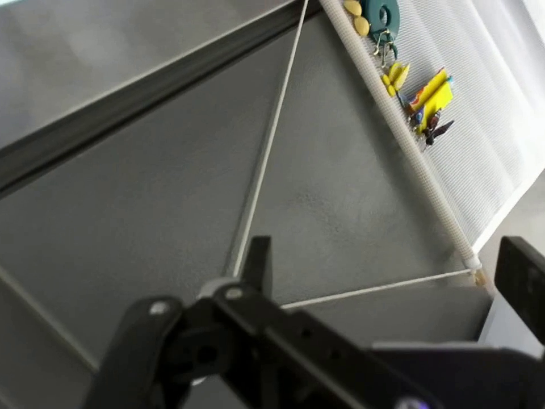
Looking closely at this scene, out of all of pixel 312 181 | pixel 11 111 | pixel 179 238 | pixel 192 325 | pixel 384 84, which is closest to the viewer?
pixel 192 325

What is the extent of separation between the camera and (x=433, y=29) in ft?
1.60

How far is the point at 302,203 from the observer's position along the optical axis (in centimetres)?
32.2

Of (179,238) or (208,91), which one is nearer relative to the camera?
(179,238)

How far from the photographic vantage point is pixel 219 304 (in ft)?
0.37

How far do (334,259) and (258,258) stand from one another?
0.648 ft

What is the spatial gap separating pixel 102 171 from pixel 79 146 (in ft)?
0.06

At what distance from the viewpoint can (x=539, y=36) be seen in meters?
0.69

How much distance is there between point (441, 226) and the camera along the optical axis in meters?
0.42

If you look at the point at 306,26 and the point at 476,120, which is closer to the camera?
the point at 306,26

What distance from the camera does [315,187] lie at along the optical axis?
33.3 cm

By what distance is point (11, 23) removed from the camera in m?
0.23

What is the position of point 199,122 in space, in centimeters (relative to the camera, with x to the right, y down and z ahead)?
(-4.9, -5.6, 28.7)

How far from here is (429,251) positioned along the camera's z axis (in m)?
0.40

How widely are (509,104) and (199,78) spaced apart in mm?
492

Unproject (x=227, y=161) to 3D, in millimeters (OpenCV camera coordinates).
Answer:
(-31, -30, 293)

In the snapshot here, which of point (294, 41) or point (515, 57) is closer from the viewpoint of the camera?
point (294, 41)

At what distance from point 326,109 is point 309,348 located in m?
0.30

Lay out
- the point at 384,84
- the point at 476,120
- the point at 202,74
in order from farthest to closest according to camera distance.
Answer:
the point at 476,120 → the point at 384,84 → the point at 202,74

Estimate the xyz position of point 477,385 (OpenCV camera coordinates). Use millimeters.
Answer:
(41, 37, 81)

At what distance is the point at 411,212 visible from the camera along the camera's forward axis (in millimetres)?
399

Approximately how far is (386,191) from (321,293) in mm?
127

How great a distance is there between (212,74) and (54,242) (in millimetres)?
152
